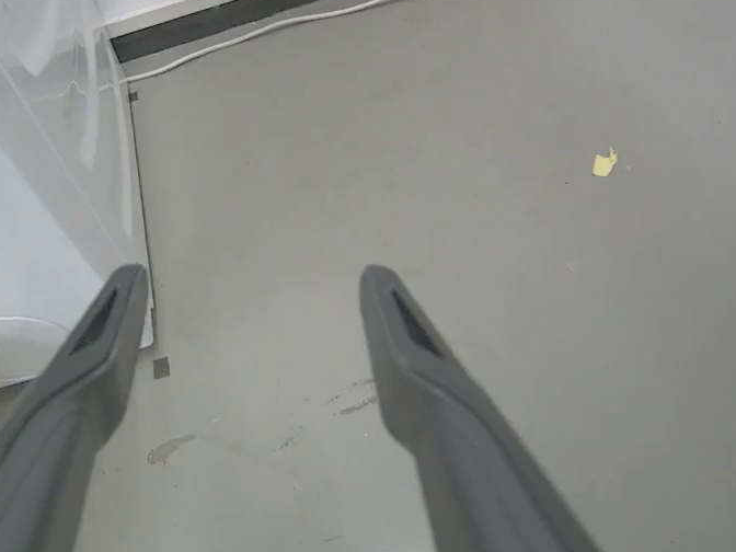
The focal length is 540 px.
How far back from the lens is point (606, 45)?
74.7 centimetres.
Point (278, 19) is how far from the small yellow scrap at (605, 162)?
50.1 centimetres.
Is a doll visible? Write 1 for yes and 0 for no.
0
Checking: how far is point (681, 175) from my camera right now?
63.0 centimetres.
